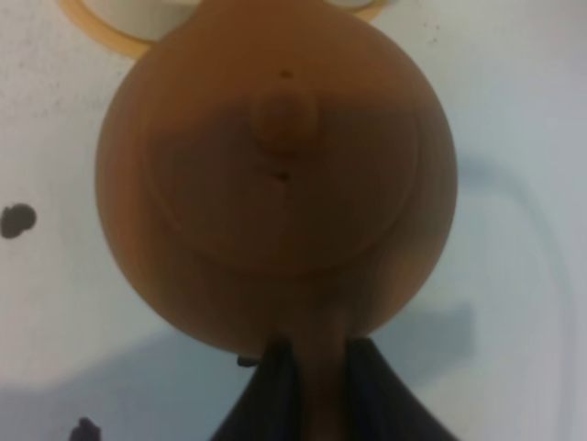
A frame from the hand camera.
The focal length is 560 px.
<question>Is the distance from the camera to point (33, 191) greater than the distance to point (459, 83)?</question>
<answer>No.</answer>
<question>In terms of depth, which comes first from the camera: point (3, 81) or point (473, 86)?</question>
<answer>Point (3, 81).</answer>
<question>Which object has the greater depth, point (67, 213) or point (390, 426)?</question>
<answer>Point (67, 213).</answer>
